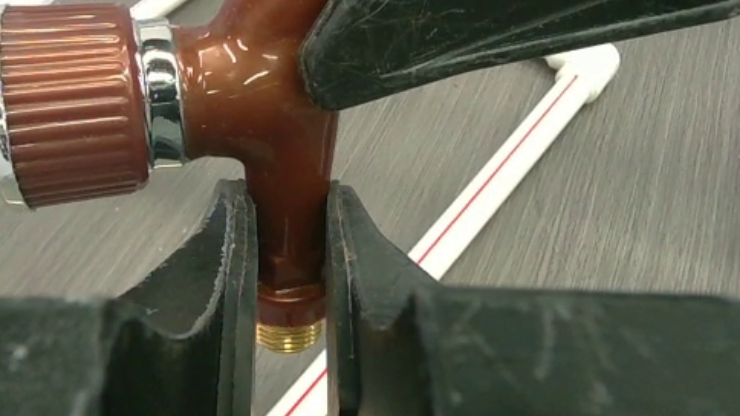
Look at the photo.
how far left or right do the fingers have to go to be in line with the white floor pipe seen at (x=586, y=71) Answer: 8.3 inches right
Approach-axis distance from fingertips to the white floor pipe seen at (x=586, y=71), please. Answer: approximately 9.1 inches
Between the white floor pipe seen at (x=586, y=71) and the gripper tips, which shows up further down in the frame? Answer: the gripper tips
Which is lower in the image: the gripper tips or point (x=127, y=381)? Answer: point (x=127, y=381)
